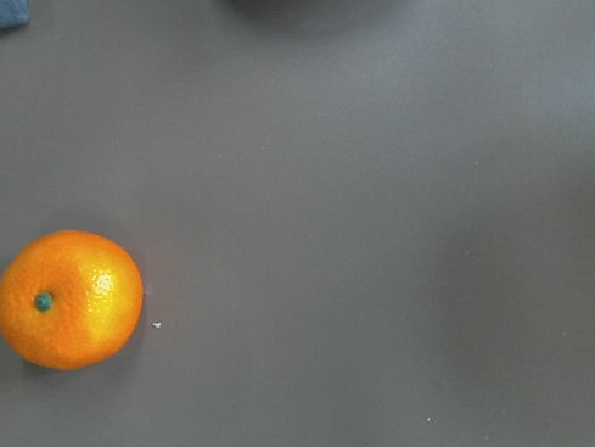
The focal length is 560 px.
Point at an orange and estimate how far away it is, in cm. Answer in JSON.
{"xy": [67, 301], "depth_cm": 27.5}
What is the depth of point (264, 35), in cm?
34.5
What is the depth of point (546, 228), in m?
0.316
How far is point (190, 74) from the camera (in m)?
0.346
